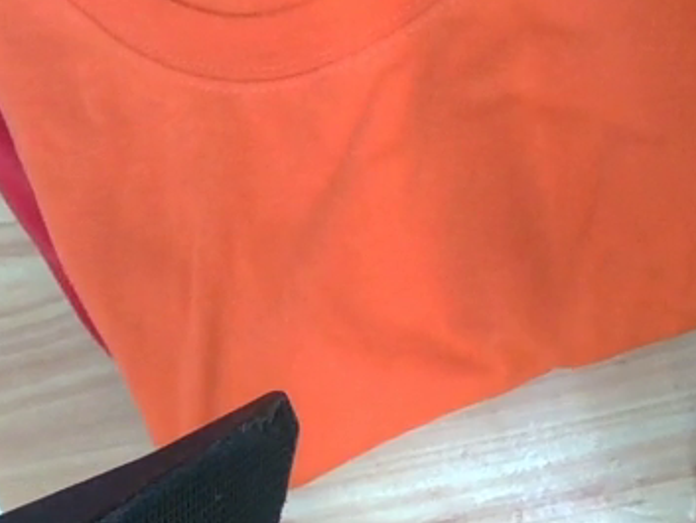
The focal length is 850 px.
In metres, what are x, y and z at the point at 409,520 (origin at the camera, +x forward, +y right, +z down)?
(0.300, 0.022, 0.092)

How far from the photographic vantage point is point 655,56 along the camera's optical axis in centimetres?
23.2

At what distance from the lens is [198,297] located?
291mm

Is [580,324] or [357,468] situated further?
[357,468]

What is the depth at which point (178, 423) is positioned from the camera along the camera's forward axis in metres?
0.296

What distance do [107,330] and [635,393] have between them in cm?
17.5

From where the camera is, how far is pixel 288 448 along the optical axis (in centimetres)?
16.0

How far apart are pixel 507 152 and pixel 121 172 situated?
12.6 centimetres

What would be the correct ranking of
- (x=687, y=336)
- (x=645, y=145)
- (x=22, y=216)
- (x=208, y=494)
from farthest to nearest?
(x=22, y=216) > (x=687, y=336) > (x=645, y=145) > (x=208, y=494)

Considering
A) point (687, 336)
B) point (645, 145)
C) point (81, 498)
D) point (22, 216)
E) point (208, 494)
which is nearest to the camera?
point (81, 498)

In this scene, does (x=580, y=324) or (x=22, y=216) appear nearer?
(x=580, y=324)

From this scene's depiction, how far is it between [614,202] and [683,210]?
20 millimetres

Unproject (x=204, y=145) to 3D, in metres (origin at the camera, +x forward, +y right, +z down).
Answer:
(0.289, -0.043, -0.036)

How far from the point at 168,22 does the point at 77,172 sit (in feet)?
0.185

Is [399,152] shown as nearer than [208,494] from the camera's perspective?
No

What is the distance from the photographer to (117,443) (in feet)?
1.106

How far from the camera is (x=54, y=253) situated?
321 millimetres

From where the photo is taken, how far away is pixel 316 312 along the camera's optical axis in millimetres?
279

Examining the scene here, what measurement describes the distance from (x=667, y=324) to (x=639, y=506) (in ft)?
0.217

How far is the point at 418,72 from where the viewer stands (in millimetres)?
263

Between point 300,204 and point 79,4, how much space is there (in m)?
0.095

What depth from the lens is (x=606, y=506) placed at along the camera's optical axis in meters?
0.275

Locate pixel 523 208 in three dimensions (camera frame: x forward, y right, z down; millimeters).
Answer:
(255, 53, -16)
